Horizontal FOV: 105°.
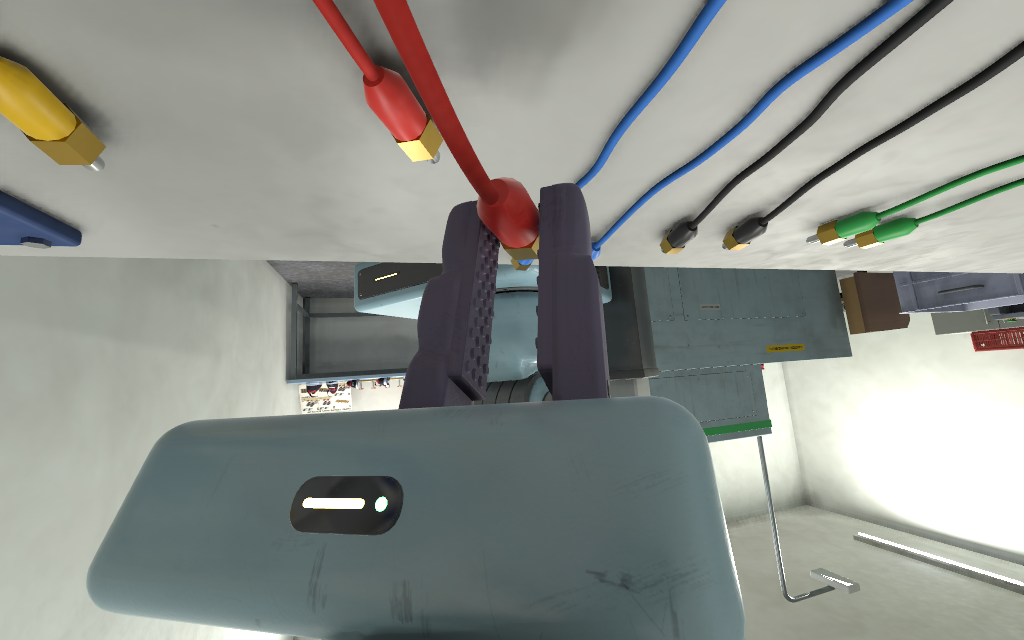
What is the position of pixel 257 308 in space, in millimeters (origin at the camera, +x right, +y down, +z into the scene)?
(-1597, -72, 2466)

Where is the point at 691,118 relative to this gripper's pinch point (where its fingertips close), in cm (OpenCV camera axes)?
(6.3, -4.9, 4.4)

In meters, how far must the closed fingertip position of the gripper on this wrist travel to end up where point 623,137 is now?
0.080

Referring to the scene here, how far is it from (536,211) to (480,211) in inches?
0.69

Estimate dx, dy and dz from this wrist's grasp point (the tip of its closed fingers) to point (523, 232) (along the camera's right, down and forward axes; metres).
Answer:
(-0.006, 0.009, -0.010)

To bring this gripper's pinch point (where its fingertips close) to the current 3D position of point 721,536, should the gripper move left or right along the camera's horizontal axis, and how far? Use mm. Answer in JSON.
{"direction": "right", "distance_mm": 16}

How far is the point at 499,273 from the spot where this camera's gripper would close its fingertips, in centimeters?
35.8

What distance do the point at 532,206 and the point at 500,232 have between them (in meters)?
0.011

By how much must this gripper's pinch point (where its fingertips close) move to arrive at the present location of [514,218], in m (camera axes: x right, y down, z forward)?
(-0.008, 0.007, -0.018)

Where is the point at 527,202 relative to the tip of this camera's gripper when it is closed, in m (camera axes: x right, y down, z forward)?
(-0.005, 0.003, -0.018)

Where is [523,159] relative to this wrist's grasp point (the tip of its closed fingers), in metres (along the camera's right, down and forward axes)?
(-0.004, -0.041, 0.065)

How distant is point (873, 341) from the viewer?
4353 millimetres

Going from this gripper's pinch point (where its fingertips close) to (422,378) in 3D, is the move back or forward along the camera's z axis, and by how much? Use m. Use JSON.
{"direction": "back", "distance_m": 0.031}

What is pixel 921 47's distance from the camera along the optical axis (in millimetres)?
130

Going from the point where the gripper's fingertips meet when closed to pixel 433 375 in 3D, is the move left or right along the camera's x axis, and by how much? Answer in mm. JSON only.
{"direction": "left", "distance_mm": 26}

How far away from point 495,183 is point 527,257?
0.108ft

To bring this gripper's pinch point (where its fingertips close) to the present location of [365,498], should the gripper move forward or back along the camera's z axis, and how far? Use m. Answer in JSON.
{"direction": "back", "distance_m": 0.056}

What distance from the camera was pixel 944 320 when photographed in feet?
11.411

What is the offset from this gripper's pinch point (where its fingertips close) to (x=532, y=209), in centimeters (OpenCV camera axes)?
(-0.4, 0.4, -1.3)

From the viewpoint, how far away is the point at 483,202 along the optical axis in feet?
0.306
